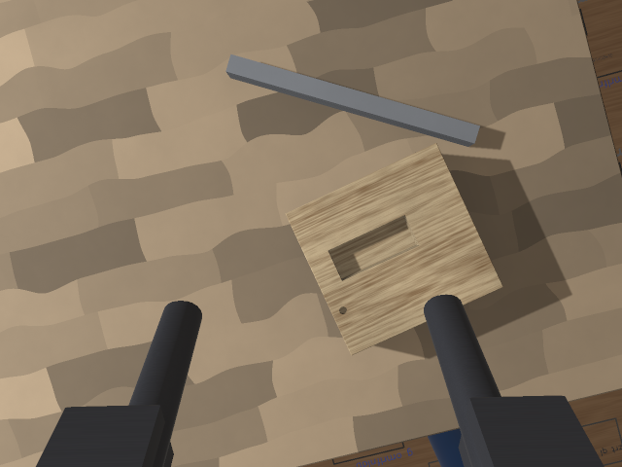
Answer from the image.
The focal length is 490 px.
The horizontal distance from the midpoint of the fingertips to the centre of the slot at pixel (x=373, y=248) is 4 centimeters.
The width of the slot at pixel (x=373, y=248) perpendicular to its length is 3 centimeters.
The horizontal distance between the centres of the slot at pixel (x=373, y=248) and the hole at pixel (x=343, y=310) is 6 centimeters.
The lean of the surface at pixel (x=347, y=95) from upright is 90°.
